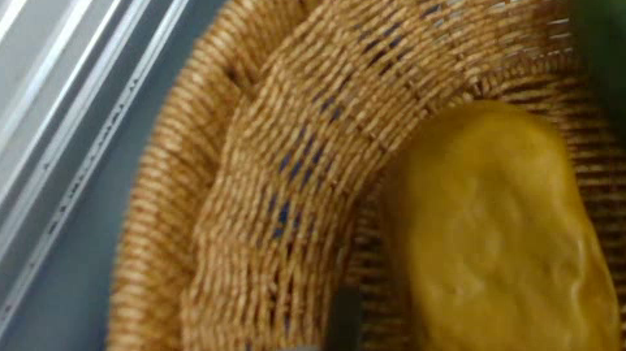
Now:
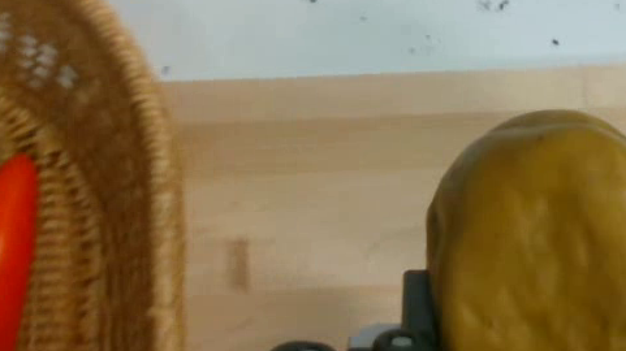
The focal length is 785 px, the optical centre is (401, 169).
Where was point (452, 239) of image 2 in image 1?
moved
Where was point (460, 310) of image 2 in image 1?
moved
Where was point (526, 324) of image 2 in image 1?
moved
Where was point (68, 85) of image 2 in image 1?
out of view
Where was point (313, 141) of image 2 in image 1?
out of view
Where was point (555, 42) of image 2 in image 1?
out of view
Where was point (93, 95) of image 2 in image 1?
out of view
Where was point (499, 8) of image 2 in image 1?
out of view
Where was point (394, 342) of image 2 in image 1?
on the gripper
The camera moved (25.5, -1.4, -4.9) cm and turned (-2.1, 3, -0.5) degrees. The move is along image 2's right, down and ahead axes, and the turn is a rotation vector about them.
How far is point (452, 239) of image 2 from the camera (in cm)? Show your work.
Match in image 1: it moved, so can't triangulate
Depth ≈ 14.8 cm
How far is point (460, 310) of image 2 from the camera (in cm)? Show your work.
Match in image 1: it moved, so can't triangulate
Depth ≈ 14.1 cm
